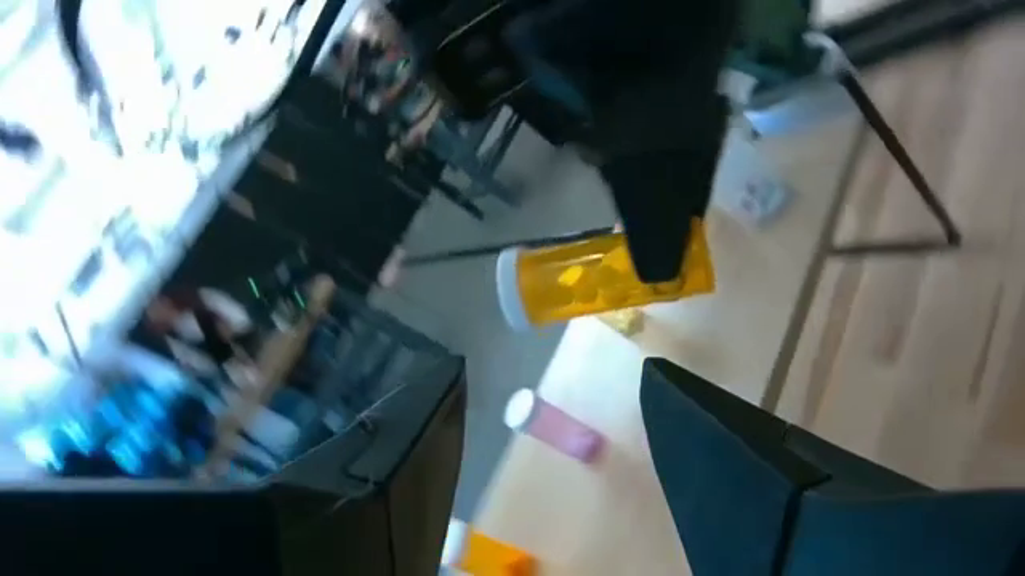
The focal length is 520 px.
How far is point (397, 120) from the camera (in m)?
3.42
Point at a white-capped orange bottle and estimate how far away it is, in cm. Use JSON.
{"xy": [567, 280], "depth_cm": 16.8}
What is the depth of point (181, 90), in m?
2.73
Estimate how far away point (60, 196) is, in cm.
259.8
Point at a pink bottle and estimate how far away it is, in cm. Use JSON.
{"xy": [535, 418], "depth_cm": 31.1}
